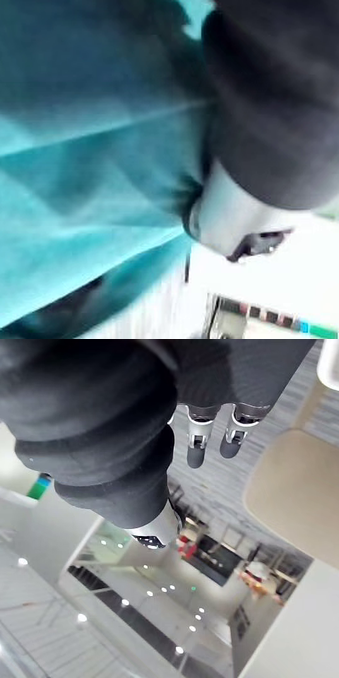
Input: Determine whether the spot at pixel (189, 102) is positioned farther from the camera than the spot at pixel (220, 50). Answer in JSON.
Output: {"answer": true}
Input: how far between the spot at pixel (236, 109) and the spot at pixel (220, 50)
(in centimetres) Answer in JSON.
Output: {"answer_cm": 1.3}
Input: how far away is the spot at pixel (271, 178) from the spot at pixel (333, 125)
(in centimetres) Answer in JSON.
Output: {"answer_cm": 1.9}
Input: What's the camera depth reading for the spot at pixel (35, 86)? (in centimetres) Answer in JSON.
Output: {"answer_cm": 8.3}
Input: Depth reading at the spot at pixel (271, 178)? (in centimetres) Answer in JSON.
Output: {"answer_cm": 8.7}
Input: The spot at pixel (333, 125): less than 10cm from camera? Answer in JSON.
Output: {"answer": true}
